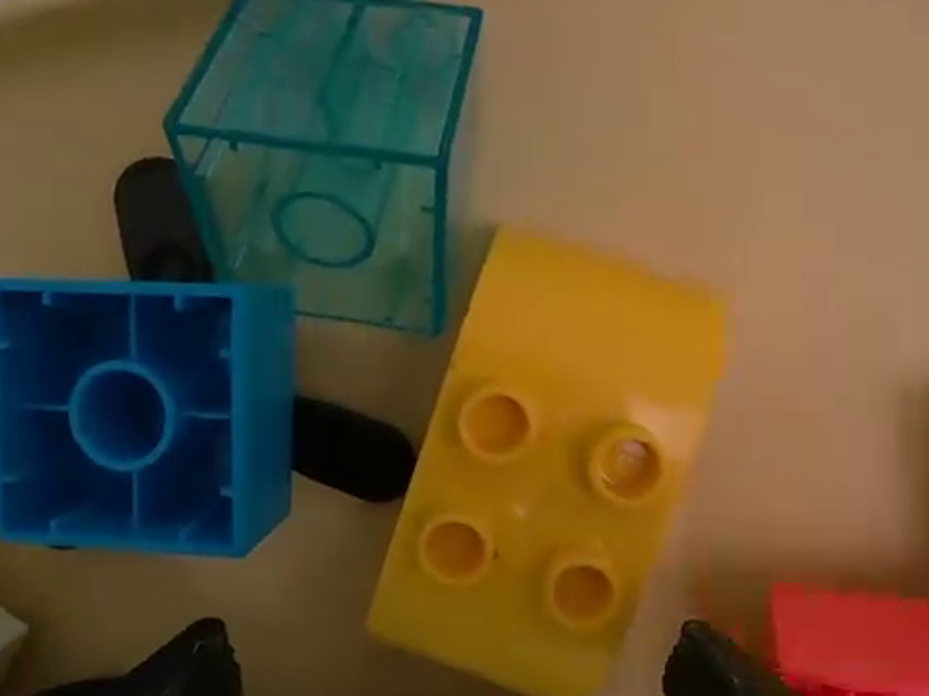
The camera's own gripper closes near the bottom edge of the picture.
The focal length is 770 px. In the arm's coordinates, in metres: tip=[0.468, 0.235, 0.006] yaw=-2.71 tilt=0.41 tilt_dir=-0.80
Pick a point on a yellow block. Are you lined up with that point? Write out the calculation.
Yellow block: at (570, 417)
Spot straight below the gripper: (453, 650)
Gap right in the image ≈ 0.015 m
Gap up in the image ≈ 0.030 m
Image right, in the arm's axes = (cos(yaw), sin(yaw)) = (cos(-2.71), sin(-2.71)) = (-0.908, -0.418)
Image up, in the arm's axes = (-sin(yaw), cos(yaw)) = (0.418, -0.908)
Move = gap right × image right + gap up × image up = 0.015 × (-0.908, -0.418) + 0.030 × (0.418, -0.908) = (-0.001, -0.034) m
New position = tip + move = (0.468, 0.235) + (-0.001, -0.034) = (0.467, 0.201) m
Length of the move = √((-0.001)² + (-0.034)²) = 0.034 m
Lined up (within 0.02 m)? 0.034 ≥ 0.02, so no
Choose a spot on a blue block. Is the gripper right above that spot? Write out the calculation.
Blue block: at (139, 393)
Spot straight below the gripper: (453, 650)
Gap right in the image ≈ -0.039 m
Gap up in the image ≈ 0.033 m
Image right, in the arm's axes = (cos(yaw), sin(yaw)) = (cos(-2.71), sin(-2.71)) = (-0.908, -0.418)
Image up, in the arm's axes = (-sin(yaw), cos(yaw)) = (0.418, -0.908)
Move = gap right × image right + gap up × image up = -0.039 × (-0.908, -0.418) + 0.033 × (0.418, -0.908) = (0.049, -0.014) m
New position = tip + move = (0.468, 0.235) + (0.049, -0.014) = (0.517, 0.221) m
Length of the move = √(0.049² + (-0.014)²) = 0.051 m
Lined up (within 0.02 m)? 0.051 ≥ 0.02, so no
